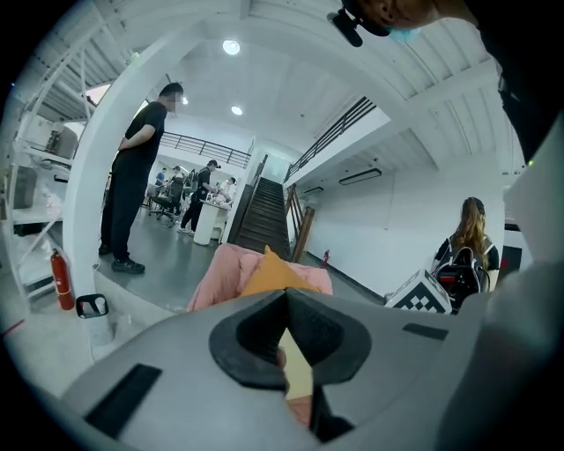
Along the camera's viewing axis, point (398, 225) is 201.8 centimeters out.
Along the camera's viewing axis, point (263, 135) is 614.0 centimeters out.
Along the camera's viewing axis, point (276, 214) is 416.5 centimeters out.
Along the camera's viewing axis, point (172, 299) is 79.2 centimeters out.
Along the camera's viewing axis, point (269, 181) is 622.9 centimeters out.
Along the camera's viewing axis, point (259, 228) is 333.1 centimeters out.
